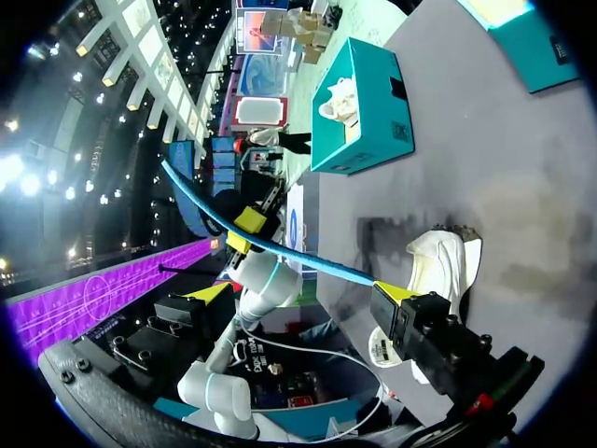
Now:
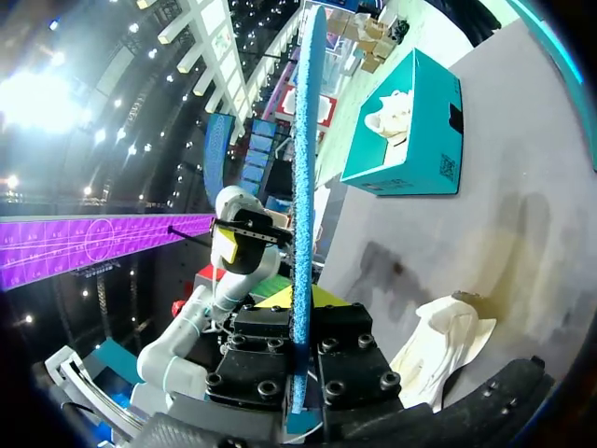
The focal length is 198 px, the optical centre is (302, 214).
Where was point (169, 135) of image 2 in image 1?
[134, 176]
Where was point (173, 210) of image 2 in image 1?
[158, 248]
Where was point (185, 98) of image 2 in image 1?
[141, 135]
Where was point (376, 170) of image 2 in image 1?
[340, 150]
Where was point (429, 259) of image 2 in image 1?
[407, 212]
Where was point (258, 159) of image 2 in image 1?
[226, 175]
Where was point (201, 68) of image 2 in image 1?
[149, 101]
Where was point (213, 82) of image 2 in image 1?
[164, 112]
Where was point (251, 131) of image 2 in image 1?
[212, 150]
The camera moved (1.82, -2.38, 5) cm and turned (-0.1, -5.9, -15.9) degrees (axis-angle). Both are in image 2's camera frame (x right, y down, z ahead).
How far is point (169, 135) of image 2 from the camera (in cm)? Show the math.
Same point in image 1: (134, 176)
Lens distortion: too large to triangulate
Depth by eye ≈ 524.4 cm
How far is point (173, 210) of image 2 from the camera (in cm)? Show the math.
Same point in image 1: (158, 248)
Lens distortion: too large to triangulate
Depth by eye ≈ 669.1 cm
